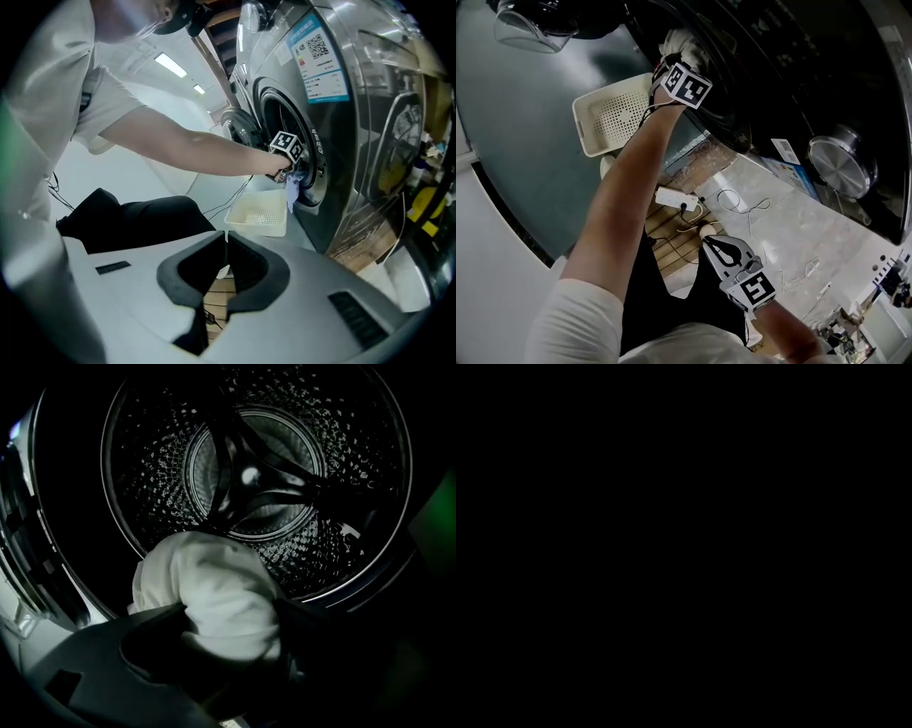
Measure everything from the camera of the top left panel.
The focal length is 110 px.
Query: How far away does pixel (216,95) sit from the point where this was shot?
Result: approximately 4.11 m
Query: How far away does pixel (268,183) sit from the point where this was shot?
Result: approximately 0.98 m
Query: How far away does pixel (278,94) sit from the point where this was shot?
Result: approximately 0.21 m
Query: How far away does pixel (202,192) sit from the point where this was shot?
Result: approximately 1.47 m
Query: How far away does pixel (210,105) sit from the point where this was shot?
Result: approximately 4.42 m
Query: How far away does pixel (163,93) sit from the point where this was shot?
Result: approximately 1.92 m
